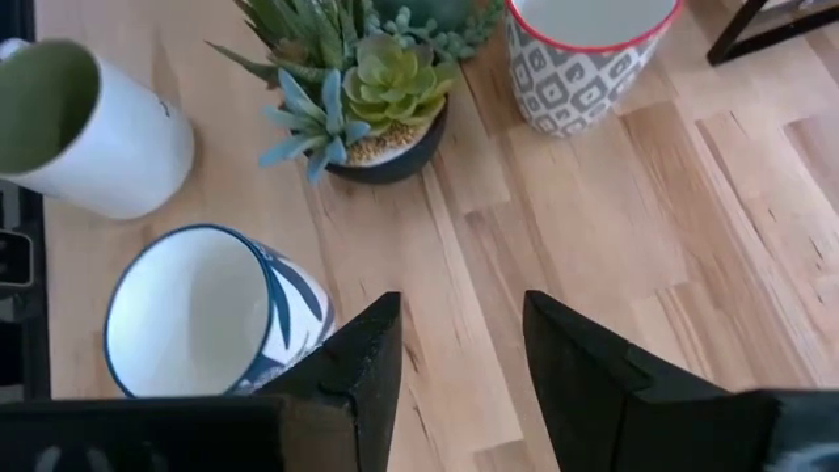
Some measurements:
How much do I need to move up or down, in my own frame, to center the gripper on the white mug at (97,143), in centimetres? Target offset 1.9 cm up.
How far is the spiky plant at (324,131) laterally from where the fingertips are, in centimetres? That's 6.6 cm to the left.
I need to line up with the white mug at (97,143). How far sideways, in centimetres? For the white mug at (97,143): 21.0 cm to the left.
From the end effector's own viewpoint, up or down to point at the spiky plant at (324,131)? Go up to aim at the spiky plant at (324,131).
